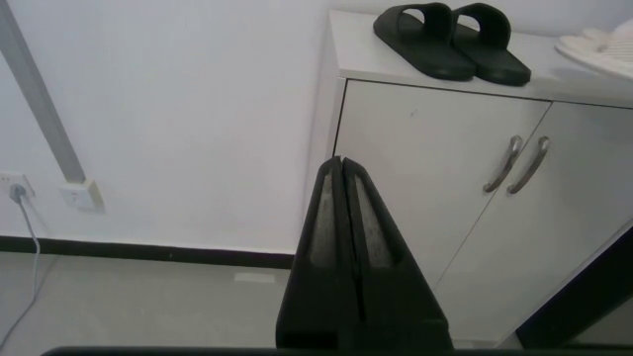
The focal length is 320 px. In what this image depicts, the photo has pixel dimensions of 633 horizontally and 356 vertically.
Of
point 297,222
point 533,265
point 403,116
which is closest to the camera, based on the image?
point 403,116

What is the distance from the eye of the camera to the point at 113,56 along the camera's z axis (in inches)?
19.67

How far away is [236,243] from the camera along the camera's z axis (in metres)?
0.78

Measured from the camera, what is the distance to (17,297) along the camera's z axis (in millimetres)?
710

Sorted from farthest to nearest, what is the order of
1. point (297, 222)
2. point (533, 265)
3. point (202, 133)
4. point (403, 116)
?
point (297, 222), point (202, 133), point (533, 265), point (403, 116)

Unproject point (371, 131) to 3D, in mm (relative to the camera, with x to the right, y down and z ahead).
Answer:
(57, -50, 317)

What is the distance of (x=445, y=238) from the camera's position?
0.44 m

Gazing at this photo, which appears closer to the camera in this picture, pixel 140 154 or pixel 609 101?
pixel 609 101

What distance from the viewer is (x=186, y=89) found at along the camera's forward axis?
53.5 cm

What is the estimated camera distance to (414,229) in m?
0.42

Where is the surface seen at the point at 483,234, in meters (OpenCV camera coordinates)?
(0.235, 0.073, 0.439)

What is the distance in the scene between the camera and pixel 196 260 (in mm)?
798

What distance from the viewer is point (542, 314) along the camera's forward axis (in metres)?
0.69

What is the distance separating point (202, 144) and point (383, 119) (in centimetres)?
40.3

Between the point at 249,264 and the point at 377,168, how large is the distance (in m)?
0.56

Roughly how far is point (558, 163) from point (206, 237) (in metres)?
0.69

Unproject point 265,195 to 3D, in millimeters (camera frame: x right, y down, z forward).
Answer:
(-103, 28, 682)

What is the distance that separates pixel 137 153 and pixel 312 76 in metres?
0.36

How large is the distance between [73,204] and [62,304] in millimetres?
240

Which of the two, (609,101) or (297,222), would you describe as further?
(297,222)

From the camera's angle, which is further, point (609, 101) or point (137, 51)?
point (137, 51)

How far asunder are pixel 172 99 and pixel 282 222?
348mm

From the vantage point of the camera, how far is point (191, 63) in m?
0.51
